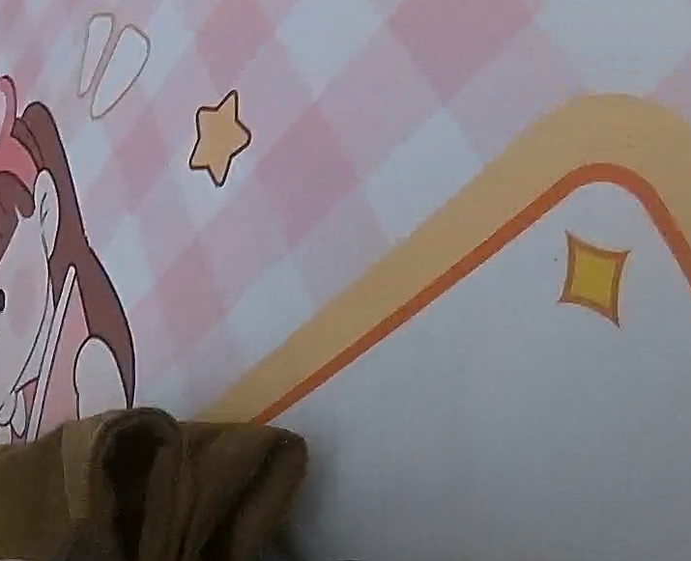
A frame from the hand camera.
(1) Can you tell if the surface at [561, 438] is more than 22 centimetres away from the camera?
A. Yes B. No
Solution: B
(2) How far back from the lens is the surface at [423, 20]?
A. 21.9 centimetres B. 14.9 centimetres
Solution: B
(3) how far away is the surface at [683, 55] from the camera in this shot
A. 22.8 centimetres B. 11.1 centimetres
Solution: B
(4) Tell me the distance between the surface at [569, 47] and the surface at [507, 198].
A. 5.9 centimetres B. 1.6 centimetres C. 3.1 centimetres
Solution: C
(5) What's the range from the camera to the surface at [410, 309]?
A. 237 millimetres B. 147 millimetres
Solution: B
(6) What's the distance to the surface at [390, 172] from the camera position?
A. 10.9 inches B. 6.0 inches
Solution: B
